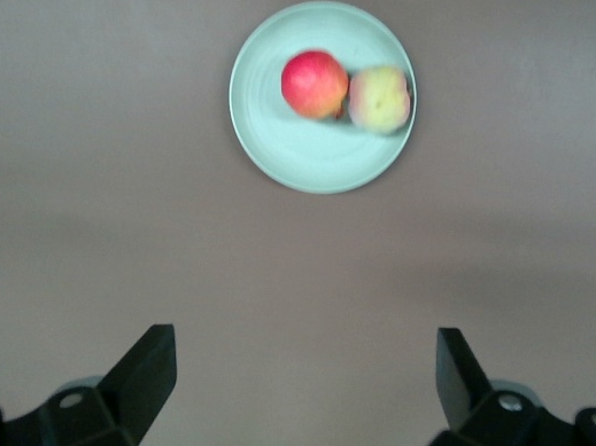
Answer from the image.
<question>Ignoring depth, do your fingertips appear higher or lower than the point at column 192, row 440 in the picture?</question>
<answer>higher</answer>
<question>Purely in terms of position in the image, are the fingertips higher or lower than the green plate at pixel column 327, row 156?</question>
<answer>lower</answer>
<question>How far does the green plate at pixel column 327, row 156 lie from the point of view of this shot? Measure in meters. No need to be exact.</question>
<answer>0.57 m</answer>
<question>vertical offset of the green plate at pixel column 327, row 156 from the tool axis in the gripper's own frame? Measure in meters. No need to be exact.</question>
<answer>up by 0.04 m</answer>
